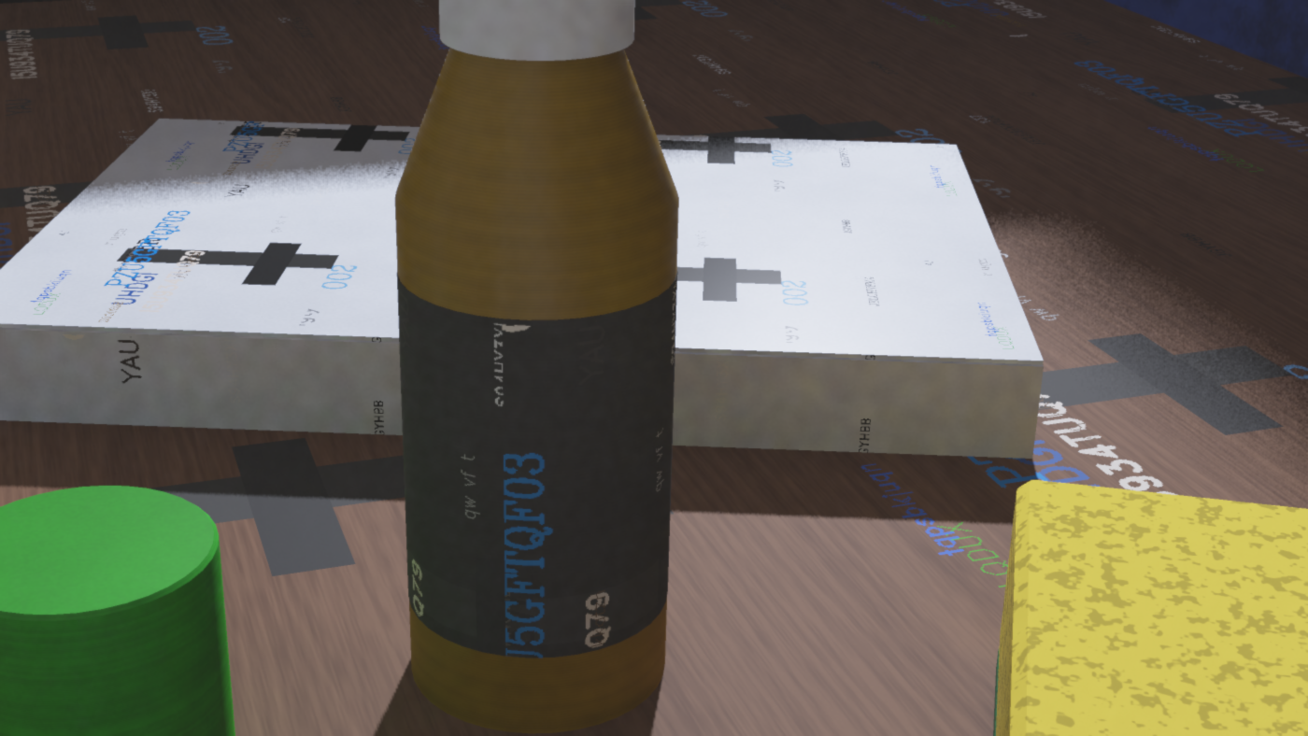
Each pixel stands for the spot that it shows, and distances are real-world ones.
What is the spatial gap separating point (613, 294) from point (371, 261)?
17.9 centimetres

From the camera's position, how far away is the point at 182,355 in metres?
0.403

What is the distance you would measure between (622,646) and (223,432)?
5.58 inches

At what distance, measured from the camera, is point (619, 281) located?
0.277 meters

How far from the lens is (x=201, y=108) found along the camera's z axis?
25.64 inches

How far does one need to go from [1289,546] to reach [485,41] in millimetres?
150

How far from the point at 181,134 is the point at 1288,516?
0.357m

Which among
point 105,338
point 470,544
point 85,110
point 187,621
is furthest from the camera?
point 85,110

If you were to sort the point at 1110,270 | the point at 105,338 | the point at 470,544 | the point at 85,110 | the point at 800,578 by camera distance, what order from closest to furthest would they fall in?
the point at 470,544 → the point at 800,578 → the point at 105,338 → the point at 1110,270 → the point at 85,110

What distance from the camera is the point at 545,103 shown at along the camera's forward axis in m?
0.269

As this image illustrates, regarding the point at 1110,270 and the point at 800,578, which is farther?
the point at 1110,270

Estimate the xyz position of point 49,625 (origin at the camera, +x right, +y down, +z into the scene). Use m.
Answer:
(-0.083, 0.035, 0.249)

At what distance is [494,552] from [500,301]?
1.72 inches

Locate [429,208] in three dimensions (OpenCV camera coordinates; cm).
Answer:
(-3.4, -2.4, 27.6)

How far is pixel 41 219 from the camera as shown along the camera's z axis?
0.537 m

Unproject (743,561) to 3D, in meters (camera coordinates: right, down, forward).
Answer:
(0.018, 0.039, 0.360)

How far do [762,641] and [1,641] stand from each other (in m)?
0.138

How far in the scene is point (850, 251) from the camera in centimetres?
45.9

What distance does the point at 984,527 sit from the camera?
37.6cm

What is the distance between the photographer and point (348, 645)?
32.9cm

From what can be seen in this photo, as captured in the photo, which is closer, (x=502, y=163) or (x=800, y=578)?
(x=502, y=163)

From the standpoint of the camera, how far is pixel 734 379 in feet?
1.314

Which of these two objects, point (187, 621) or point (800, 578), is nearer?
point (187, 621)
